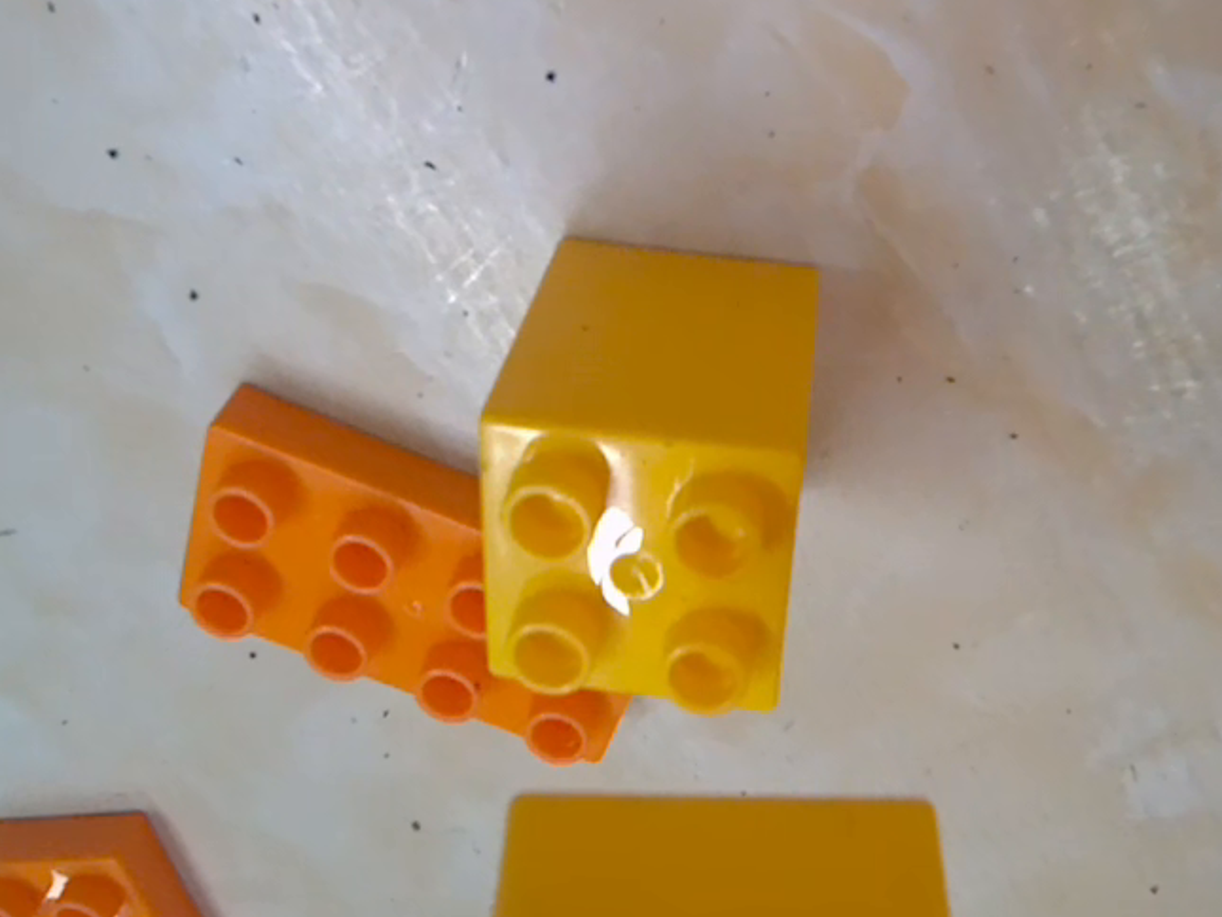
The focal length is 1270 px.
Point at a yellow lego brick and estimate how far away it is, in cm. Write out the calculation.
Pixel: (648, 400)
Edges: (615, 692), (664, 251)
Apparent span = √((664 - 615)² + (692 - 251)²) = 444 px
True span ≈ 4.8 cm
Distance from the camera = focal length · true span / apparent span = 1270 · 4.8 / 444 = 13.7 cm
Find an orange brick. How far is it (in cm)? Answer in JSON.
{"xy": [80, 899], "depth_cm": 21.0}
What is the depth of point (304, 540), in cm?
17.1
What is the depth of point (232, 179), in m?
0.156
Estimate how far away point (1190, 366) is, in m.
0.156
